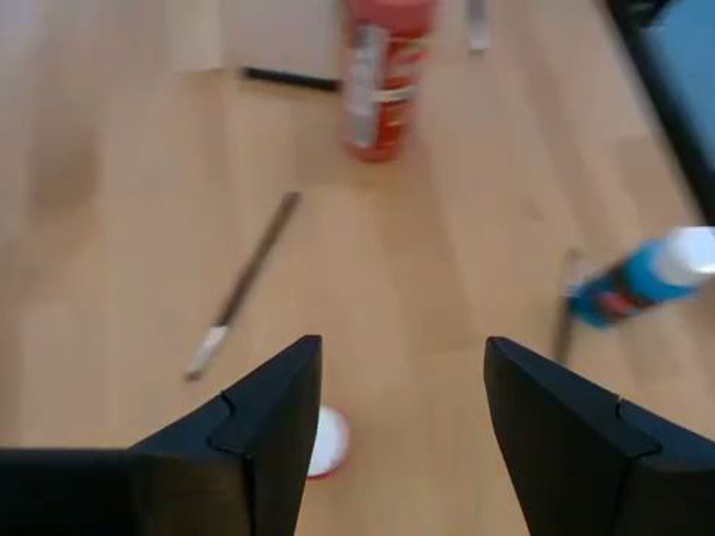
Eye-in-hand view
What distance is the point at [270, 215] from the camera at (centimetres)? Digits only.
33
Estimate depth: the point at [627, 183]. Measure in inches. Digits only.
14
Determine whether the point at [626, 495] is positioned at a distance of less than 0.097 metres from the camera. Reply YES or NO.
YES
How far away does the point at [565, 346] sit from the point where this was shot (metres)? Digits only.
0.31
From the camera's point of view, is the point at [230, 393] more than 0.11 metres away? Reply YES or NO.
NO
